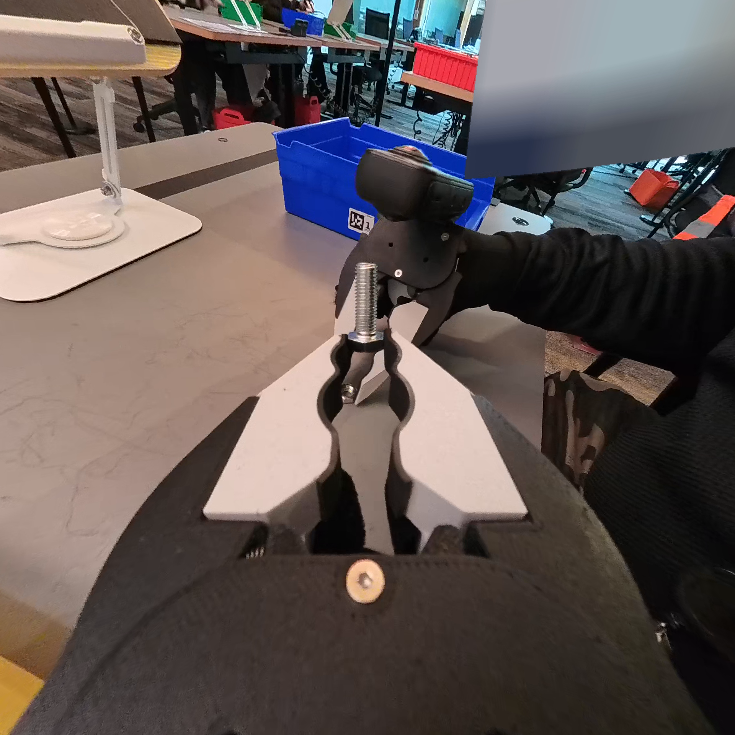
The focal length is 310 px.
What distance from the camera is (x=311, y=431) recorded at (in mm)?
82

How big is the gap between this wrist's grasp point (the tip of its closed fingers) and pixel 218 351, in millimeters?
196

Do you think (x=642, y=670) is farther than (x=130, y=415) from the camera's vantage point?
No

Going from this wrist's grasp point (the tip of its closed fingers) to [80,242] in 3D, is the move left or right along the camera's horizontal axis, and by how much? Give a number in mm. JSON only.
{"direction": "left", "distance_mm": 317}

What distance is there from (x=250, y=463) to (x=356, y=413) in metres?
0.199

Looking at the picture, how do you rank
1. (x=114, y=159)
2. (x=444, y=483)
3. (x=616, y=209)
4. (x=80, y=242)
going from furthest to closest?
(x=616, y=209), (x=114, y=159), (x=80, y=242), (x=444, y=483)

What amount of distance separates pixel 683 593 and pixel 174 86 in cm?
297.0

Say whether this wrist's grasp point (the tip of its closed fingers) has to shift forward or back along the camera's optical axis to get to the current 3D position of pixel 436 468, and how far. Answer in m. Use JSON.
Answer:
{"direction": "back", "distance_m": 0.080}

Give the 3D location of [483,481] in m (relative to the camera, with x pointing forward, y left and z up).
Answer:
(0.069, -0.026, -0.026)

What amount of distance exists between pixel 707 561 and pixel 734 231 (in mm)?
2144

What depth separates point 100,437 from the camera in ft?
0.721

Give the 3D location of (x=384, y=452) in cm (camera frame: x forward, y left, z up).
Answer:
(25.1, -1.4, -6.9)

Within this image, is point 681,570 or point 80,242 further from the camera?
point 80,242

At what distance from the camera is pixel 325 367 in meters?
0.107

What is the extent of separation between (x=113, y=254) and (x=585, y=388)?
540 millimetres

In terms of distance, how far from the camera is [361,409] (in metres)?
0.274

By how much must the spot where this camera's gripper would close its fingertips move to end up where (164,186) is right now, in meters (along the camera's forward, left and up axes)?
(0.326, 0.315, 0.265)

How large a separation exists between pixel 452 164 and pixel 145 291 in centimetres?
49.4

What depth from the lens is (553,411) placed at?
0.322m

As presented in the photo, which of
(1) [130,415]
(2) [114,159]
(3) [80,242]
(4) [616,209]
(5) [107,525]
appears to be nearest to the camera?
(5) [107,525]

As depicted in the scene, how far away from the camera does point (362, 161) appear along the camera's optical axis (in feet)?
0.522

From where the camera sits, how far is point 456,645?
43mm

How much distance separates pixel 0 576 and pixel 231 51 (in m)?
2.701

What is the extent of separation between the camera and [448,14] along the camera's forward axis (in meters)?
4.742

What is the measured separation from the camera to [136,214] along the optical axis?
1.336ft

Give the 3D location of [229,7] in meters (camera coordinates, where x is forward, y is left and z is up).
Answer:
(2.057, 0.921, 2.402)

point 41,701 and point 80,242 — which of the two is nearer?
point 41,701
